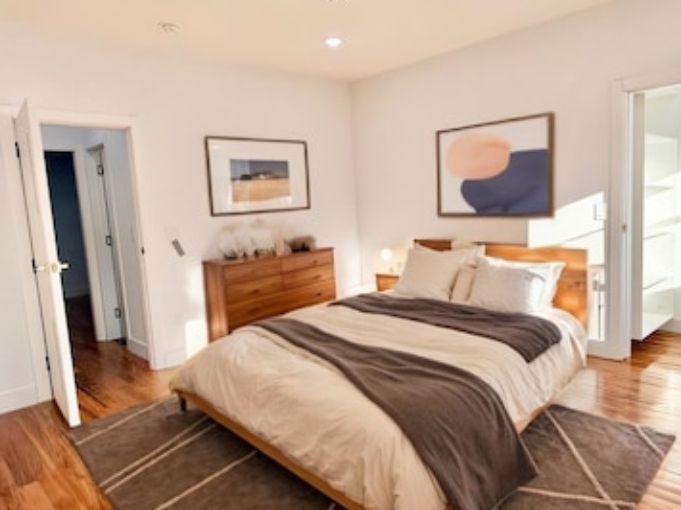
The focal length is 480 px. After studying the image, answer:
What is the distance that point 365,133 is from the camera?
17.6 feet

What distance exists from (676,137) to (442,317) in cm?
295

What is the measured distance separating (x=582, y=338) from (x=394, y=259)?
7.02 feet

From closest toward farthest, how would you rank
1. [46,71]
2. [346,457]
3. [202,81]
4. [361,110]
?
[346,457] < [46,71] < [202,81] < [361,110]

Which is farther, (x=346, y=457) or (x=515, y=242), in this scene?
(x=515, y=242)

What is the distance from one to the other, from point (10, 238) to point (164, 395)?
1.51 m

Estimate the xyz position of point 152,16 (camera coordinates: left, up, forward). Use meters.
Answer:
(1.23, 1.59, 3.41)

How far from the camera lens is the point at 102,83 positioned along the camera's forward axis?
154 inches

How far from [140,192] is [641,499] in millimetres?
3936

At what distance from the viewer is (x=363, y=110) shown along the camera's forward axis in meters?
5.36

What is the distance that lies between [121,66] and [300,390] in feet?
10.3

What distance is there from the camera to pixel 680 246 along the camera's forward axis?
4.11 metres

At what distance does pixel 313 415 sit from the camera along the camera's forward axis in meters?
2.05

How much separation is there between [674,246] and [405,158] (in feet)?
8.65

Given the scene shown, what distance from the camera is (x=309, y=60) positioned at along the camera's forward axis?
4.55 metres

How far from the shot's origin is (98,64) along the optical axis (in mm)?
3885

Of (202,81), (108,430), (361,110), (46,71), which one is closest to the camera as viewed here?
(108,430)

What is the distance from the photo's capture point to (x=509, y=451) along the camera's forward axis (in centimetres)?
203

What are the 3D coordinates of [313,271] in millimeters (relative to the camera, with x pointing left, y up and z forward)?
(233, -175, 4907)

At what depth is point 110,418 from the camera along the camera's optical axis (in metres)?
3.25

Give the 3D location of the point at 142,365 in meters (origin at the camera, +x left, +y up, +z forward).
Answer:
(1.69, -0.98, 4.39)

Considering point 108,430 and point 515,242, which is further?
point 515,242

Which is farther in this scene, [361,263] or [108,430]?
[361,263]
